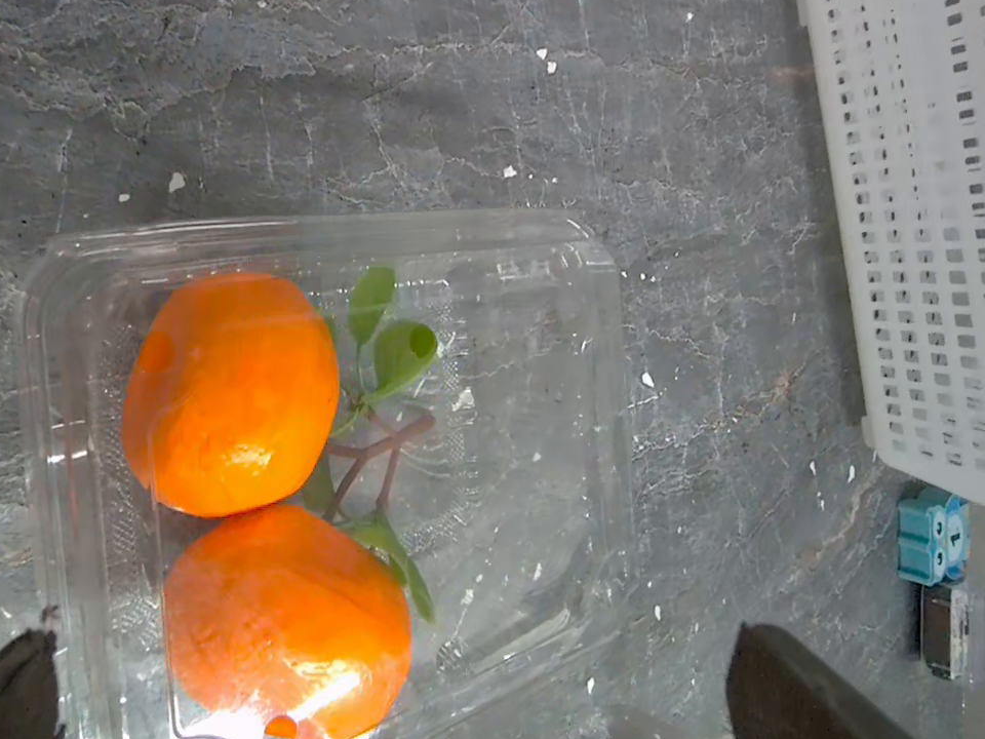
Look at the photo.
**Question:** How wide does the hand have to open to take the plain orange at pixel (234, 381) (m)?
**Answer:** 0.053 meters

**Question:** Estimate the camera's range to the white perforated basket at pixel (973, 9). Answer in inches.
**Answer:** 13.1 inches

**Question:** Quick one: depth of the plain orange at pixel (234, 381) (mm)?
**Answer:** 165 millimeters

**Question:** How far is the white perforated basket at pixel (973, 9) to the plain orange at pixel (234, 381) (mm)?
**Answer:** 387 millimeters

